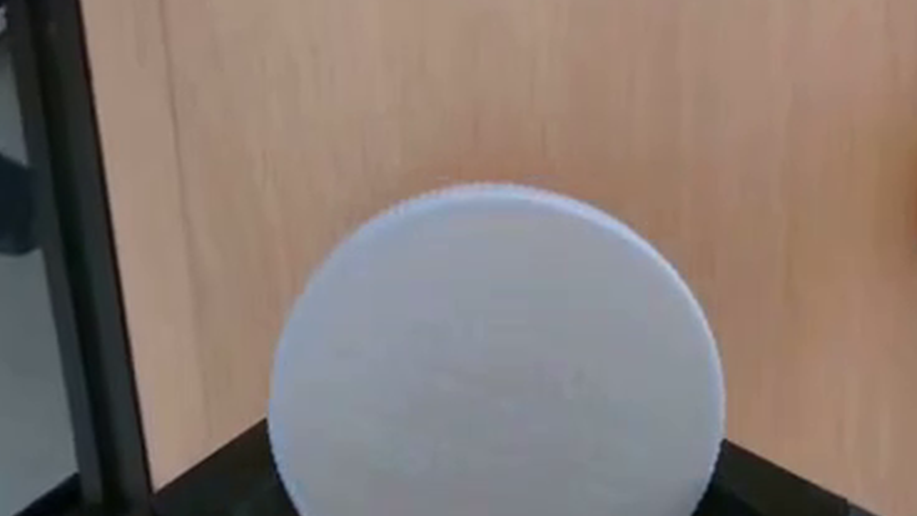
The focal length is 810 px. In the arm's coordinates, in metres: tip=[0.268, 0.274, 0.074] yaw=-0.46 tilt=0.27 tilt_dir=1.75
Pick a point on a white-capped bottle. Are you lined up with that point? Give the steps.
White-capped bottle: at (499, 395)
Where the gripper would land: (480, 432)
Error right in the picture ~ 0.004 m
Error up in the picture ~ 0.013 m
Picture right, in the arm's axes = (cos(yaw), sin(yaw)) = (cos(-0.46), sin(-0.46)) = (0.896, -0.444)
Picture up, in the arm's axes = (-sin(yaw), cos(yaw)) = (0.444, 0.896)
Move = error right * picture right + error up * picture up = 0.004 * (0.896, -0.444) + 0.013 * (0.444, 0.896) = (0.009, 0.010) m
Goal = tip + move = (0.268, 0.274) + (0.009, 0.010) = (0.277, 0.284) m
Length of the move = sqrt(0.009**2 + 0.010**2) = 0.013 m
Lined up (within 0.02 m)? 0.013 < 0.02, so yes
